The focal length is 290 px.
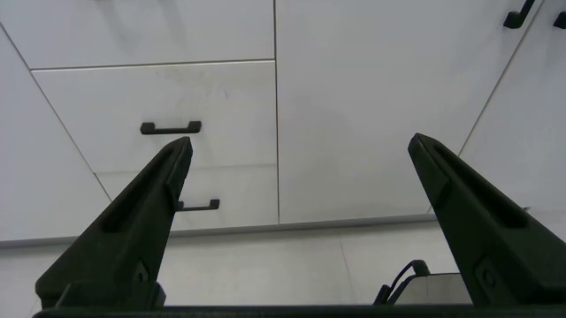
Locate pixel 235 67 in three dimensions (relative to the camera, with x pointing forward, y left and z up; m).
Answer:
(0.451, 0.073, 0.149)

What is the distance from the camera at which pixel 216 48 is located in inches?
16.97

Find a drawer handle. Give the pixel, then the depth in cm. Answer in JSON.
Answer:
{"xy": [171, 132], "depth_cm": 49.6}

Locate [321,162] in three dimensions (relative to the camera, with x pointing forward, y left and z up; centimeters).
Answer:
(59.7, -8.0, 0.0)

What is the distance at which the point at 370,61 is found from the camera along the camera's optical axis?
0.462 m

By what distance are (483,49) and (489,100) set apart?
11.2 cm

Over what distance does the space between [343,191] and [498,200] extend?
57.8 cm

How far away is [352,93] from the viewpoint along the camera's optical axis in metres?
0.497

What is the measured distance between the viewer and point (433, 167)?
113 mm

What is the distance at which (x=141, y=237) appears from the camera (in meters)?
0.084

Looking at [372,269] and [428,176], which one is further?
[372,269]

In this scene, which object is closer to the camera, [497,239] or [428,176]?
[497,239]

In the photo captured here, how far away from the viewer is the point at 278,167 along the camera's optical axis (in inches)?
23.59

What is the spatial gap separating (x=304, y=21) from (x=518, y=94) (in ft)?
1.399

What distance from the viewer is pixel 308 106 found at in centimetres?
50.7

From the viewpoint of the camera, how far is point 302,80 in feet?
1.557

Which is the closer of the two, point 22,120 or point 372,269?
point 22,120

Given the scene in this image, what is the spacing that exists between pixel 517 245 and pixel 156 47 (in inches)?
18.52
